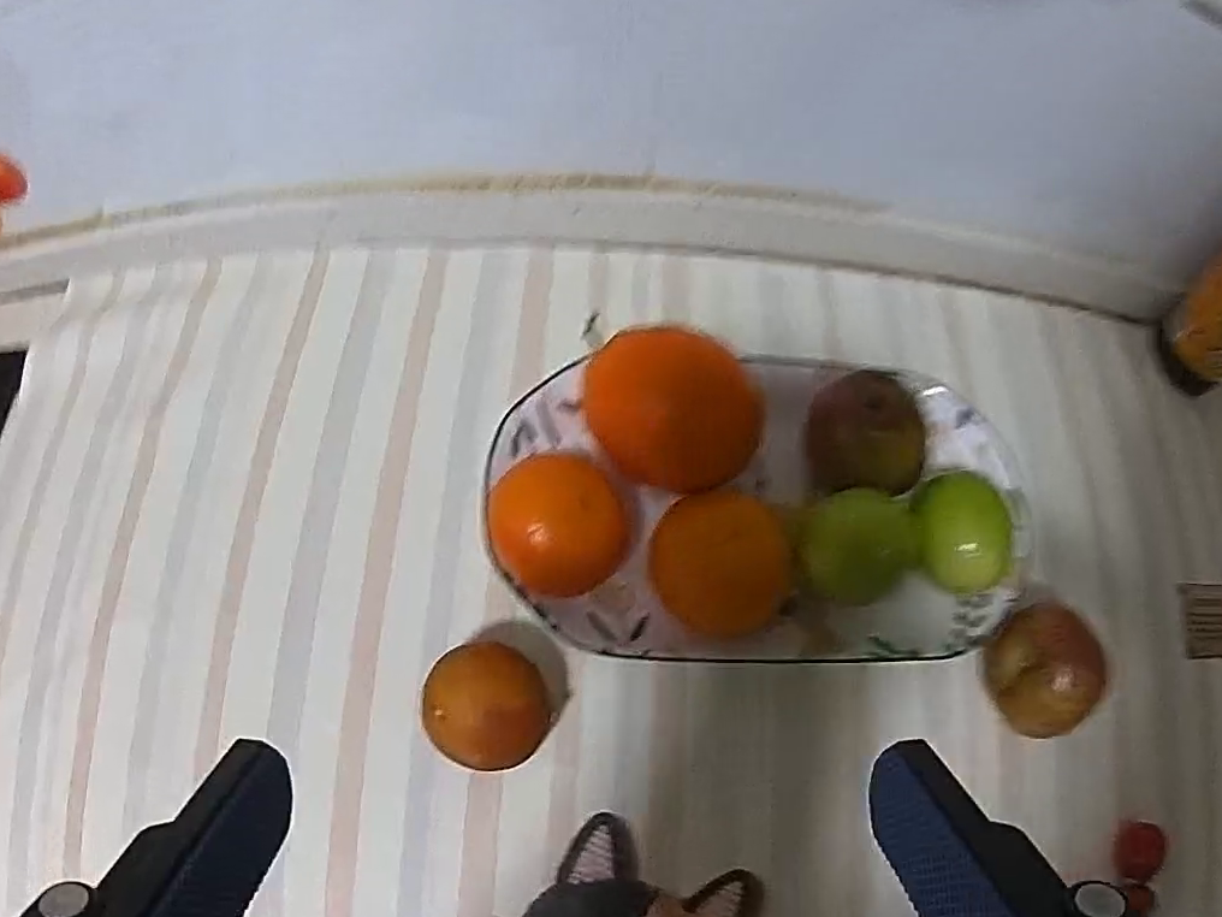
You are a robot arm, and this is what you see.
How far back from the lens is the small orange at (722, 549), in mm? The camera is 296 millimeters from the small orange at (722, 549).
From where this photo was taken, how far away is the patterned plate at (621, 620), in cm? Looks like 32.9 centimeters.
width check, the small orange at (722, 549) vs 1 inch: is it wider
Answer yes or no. Yes.
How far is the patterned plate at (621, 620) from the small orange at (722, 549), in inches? ~2.4 inches
